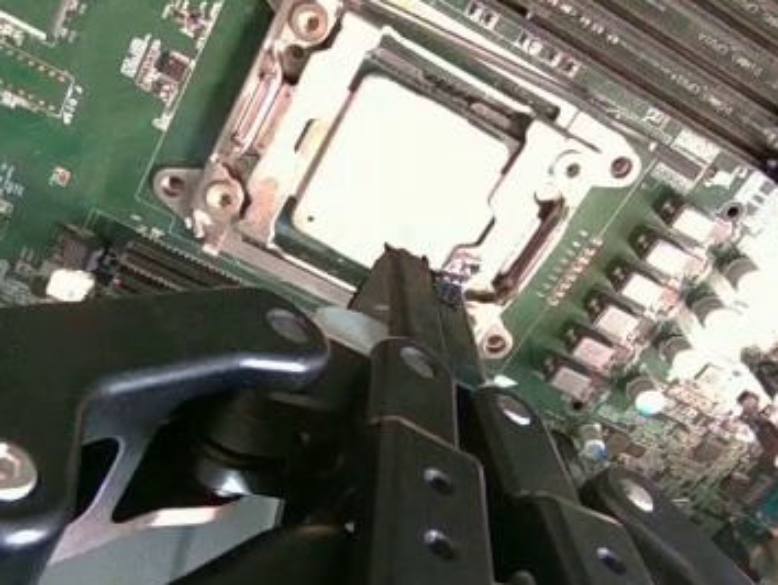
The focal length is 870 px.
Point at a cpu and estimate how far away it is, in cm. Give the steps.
Pixel: (423, 168)
Edges: (354, 261), (449, 107)
Apparent span = sqrt((449 - 354)**2 + (261 - 107)**2) = 181 px
True span ~ 4.3 cm
Distance = focal length * true span / apparent span = 870 * 4.3 / 181 = 20.7 cm
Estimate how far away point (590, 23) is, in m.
0.193
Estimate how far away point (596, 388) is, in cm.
24.4
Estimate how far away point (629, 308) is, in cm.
22.7
